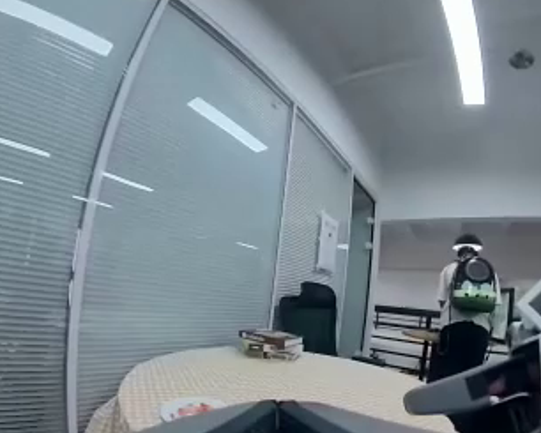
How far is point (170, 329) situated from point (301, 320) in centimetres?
86.9

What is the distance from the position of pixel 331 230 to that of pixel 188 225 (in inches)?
55.20

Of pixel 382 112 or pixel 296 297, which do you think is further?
pixel 382 112

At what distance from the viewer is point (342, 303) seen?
2.373m

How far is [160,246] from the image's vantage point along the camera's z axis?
103.7cm

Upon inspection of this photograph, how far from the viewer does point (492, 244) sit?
3.191 metres

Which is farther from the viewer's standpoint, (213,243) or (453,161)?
(453,161)

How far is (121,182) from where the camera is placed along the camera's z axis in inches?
36.95

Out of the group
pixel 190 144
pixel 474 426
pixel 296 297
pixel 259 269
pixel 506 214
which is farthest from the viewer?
pixel 506 214

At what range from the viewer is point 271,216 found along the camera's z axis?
5.349ft

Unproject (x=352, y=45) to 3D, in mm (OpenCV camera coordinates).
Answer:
(791, -1710, 2457)

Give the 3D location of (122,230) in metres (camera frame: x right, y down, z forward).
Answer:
(-0.548, 0.037, 0.922)

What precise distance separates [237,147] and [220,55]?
20.98 inches

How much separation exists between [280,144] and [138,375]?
1537 millimetres

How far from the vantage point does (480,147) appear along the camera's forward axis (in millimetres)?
2930

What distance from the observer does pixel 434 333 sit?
2301 millimetres

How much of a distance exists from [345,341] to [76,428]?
2.583 metres

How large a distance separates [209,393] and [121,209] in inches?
28.43

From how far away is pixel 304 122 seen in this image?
2.060 meters

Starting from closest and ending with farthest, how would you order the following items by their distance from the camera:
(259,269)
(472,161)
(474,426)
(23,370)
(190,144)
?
1. (474,426)
2. (23,370)
3. (190,144)
4. (259,269)
5. (472,161)

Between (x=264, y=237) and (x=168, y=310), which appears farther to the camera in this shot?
(x=264, y=237)

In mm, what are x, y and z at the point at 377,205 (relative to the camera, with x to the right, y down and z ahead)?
(1389, -167, 3399)

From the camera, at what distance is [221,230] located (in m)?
1.310
